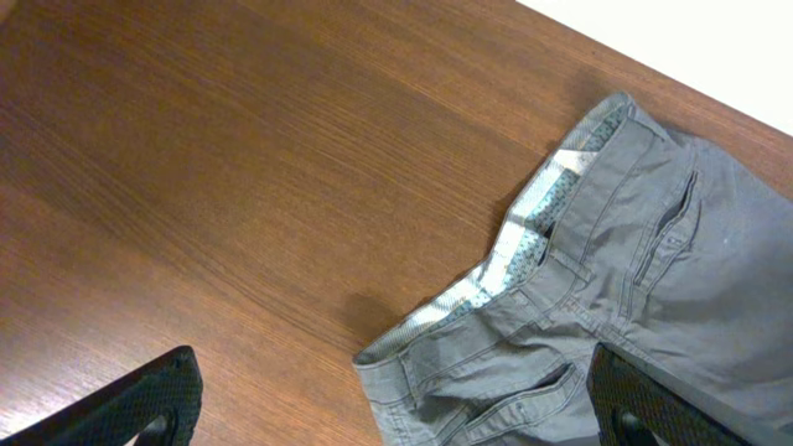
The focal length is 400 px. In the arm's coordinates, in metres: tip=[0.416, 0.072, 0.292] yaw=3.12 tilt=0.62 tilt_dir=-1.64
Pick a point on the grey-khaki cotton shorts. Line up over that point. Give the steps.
Grey-khaki cotton shorts: pixel (639, 259)
Where the gripper would land: (385, 307)
Gap right in the picture ≈ 0.261 m
Gap up in the picture ≈ 0.051 m
Picture right, in the arm's axes = (cos(yaw), sin(yaw)) = (cos(3.12), sin(3.12)) = (-1.000, 0.022)
Picture up, in the arm's axes = (-sin(yaw), cos(yaw)) = (-0.022, -1.000)
Move = gap right × picture right + gap up × picture up = 0.261 × (-1.000, 0.022) + 0.051 × (-0.022, -1.000) = (-0.262, -0.045) m
Goal = tip + move = (0.416, 0.072) + (-0.262, -0.045) = (0.154, 0.027) m
Distance to move = √((-0.262)² + (-0.045)²) = 0.266 m
Lined up before the move (within 0.02 m)? 0.266 ≥ 0.02, so no
